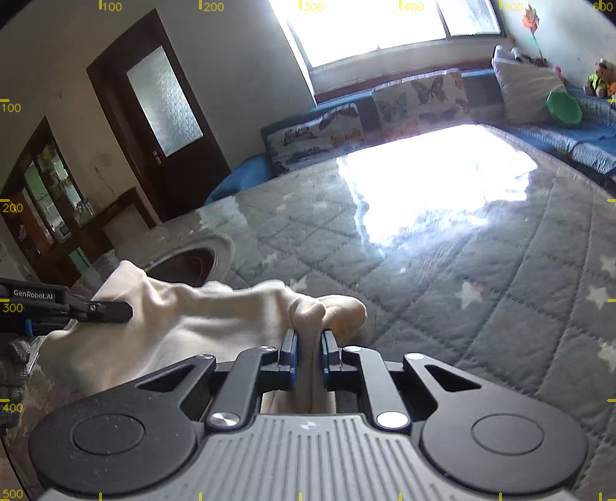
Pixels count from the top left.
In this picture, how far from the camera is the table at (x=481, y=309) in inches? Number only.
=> 6.2
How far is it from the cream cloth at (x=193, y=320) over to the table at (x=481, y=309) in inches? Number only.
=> 8.4
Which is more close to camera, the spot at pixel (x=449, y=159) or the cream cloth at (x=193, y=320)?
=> cream cloth at (x=193, y=320)
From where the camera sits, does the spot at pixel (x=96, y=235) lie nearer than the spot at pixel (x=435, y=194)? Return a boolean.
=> False
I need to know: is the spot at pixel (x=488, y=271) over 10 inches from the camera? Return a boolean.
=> False
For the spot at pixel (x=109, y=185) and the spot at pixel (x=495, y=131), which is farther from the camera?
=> spot at pixel (x=109, y=185)
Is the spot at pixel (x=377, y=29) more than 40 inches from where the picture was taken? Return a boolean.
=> True
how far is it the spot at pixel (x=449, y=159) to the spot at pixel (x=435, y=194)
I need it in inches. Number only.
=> 4.6
